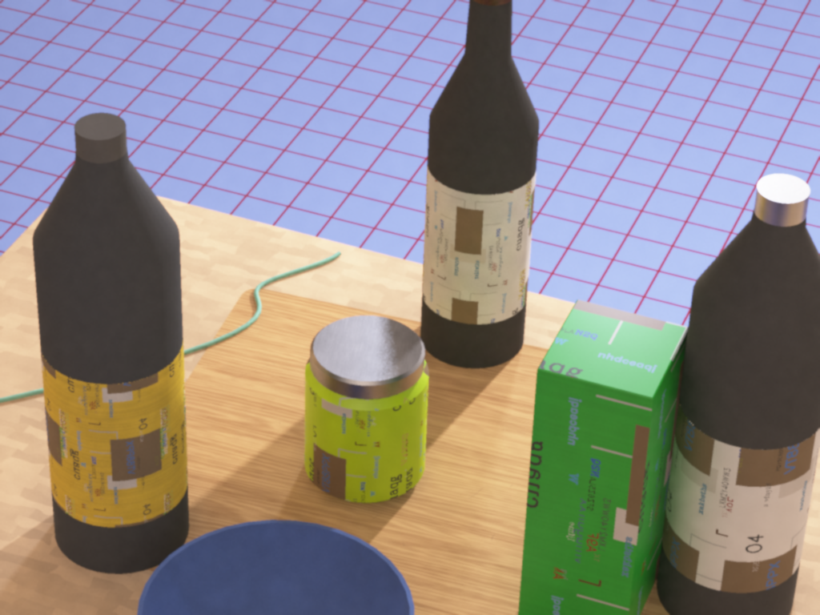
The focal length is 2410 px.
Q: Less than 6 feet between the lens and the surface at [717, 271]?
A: yes
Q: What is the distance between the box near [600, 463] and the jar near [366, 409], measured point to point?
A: I get 0.6 feet.
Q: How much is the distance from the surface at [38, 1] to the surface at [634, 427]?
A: About 7.4 feet apart.
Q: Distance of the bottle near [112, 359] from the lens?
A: Approximately 4.7 feet.
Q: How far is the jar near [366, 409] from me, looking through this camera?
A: I'd say 5.1 feet.
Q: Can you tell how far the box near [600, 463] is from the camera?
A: Looks like 4.7 feet.
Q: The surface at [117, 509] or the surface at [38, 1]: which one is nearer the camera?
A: That would be the surface at [117, 509].
